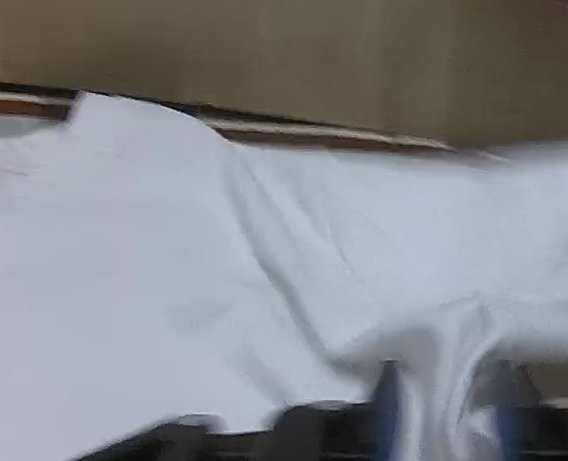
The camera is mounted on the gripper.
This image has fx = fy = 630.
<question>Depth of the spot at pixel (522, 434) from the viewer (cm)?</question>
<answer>9.8cm.</answer>
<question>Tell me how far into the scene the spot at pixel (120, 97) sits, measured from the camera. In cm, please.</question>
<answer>36.4cm.</answer>
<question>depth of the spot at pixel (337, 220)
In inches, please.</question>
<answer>12.8in.</answer>
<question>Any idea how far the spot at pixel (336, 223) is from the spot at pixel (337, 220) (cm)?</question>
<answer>0.4cm.</answer>
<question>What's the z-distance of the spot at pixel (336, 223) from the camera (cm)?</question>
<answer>32.2cm.</answer>
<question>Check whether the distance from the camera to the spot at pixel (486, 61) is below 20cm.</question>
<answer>No.</answer>
